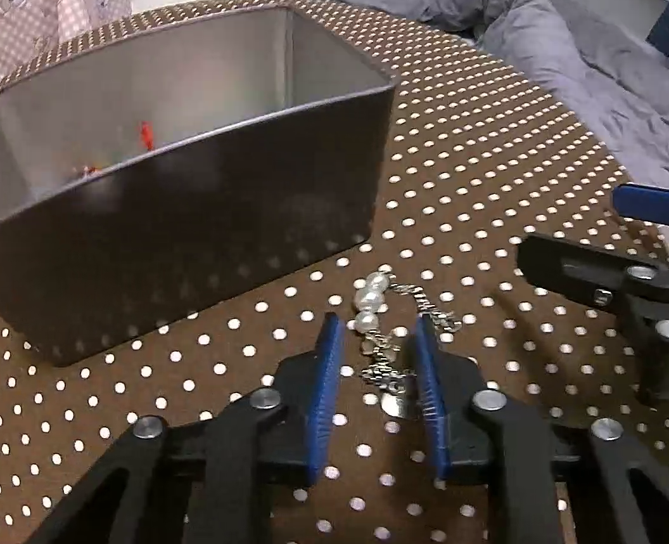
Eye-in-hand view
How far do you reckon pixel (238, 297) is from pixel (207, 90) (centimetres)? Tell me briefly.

~10.0 centimetres

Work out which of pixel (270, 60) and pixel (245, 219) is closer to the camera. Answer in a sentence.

That would be pixel (245, 219).

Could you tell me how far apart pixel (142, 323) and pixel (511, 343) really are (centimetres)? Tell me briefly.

~13.0 centimetres

